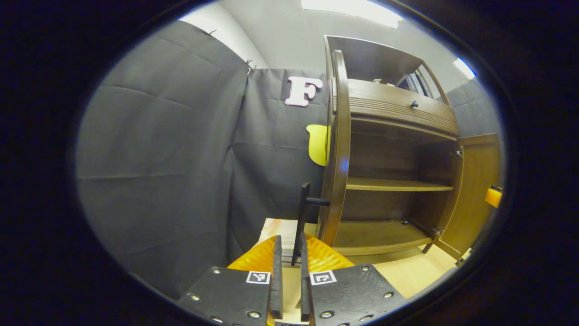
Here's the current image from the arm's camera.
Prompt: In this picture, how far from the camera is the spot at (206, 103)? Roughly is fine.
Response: 68 centimeters

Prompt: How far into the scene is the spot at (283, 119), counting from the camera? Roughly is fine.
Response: 103 centimeters

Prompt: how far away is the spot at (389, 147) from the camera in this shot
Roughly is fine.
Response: 66 centimeters

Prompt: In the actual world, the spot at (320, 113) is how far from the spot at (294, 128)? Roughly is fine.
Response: 25 centimeters

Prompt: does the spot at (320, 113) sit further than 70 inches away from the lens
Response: no

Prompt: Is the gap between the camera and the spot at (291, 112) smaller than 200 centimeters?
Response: yes

